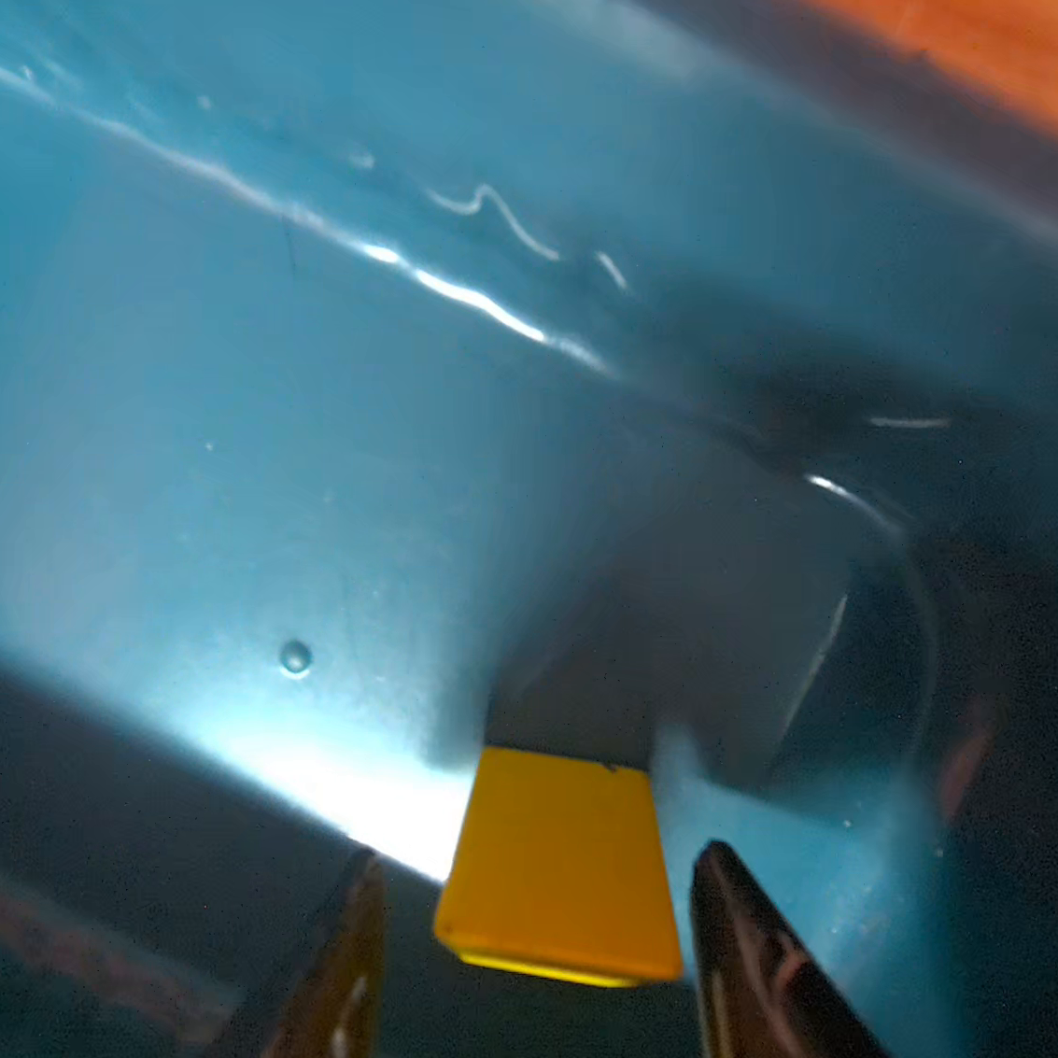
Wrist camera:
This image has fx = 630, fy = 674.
the small yellow block est. width (cm): 3.2
distance from camera to the small yellow block (cm): 8.8
